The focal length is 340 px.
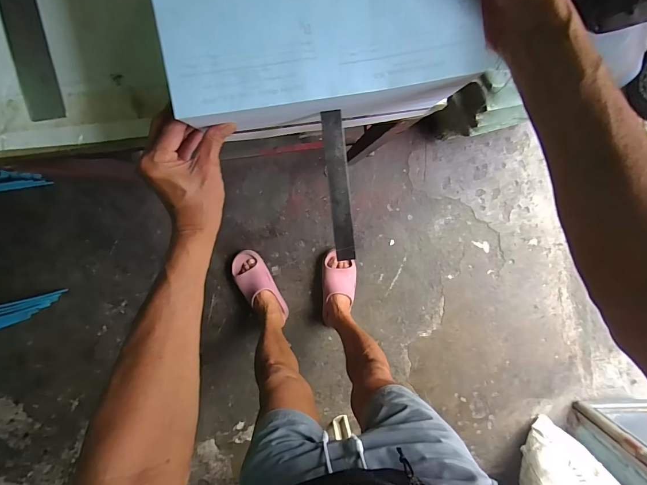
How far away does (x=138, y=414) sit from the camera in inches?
10.89

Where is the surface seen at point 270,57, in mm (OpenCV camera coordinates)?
(-47, -162, 296)

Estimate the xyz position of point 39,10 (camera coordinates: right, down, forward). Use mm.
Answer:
(-319, -261, 383)

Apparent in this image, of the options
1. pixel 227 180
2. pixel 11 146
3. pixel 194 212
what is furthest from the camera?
pixel 227 180

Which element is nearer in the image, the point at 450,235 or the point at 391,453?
the point at 391,453

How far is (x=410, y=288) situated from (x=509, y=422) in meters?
0.739

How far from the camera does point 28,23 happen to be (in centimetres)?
38.4

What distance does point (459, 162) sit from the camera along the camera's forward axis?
121.3cm

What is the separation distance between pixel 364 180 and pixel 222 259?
579 millimetres

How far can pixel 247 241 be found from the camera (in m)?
1.216

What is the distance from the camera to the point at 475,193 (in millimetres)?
1237

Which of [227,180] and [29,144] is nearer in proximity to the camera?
[29,144]

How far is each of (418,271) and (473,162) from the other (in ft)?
1.458

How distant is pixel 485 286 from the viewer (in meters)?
1.301

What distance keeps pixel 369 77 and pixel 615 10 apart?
70.2 cm

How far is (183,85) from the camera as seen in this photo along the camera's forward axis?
0.290 metres

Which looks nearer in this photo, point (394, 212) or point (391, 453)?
point (391, 453)

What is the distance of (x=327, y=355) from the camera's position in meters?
1.307

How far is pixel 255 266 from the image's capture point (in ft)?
3.925

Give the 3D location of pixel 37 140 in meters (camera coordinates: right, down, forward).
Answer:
(-0.340, -0.122, 0.407)

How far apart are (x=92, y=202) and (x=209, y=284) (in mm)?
481

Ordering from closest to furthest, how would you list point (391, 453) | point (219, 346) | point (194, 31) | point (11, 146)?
point (194, 31) < point (11, 146) < point (391, 453) < point (219, 346)

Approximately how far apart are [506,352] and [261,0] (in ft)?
4.848
